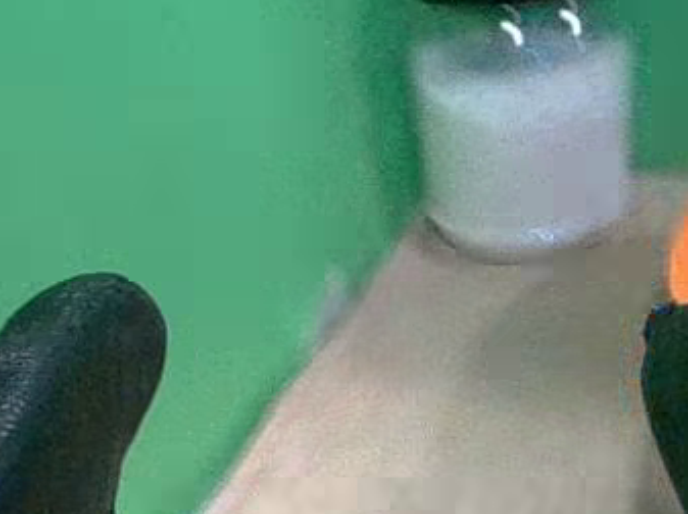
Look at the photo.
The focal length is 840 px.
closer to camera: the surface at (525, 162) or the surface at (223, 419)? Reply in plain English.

Pretty sure it's the surface at (223, 419).

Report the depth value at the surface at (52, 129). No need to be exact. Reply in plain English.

Estimated at 10 inches.

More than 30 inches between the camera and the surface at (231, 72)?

Nope.

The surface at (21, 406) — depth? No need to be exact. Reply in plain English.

3 inches or so.

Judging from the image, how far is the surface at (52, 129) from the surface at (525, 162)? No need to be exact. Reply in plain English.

Around 9 inches, point to point.

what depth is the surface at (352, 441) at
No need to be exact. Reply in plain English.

About 14 inches.

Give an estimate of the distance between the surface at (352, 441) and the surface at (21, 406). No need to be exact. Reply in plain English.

It's about 11 inches.

